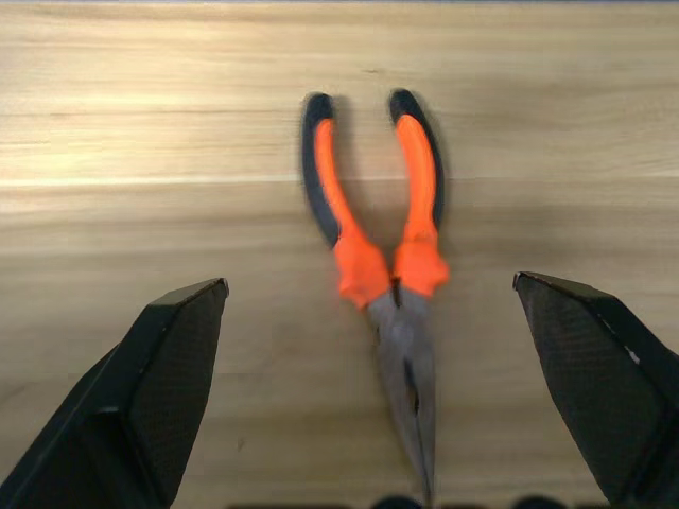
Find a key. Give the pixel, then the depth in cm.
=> I can't spot any key.
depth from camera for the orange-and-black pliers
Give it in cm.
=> approximately 15.6 cm
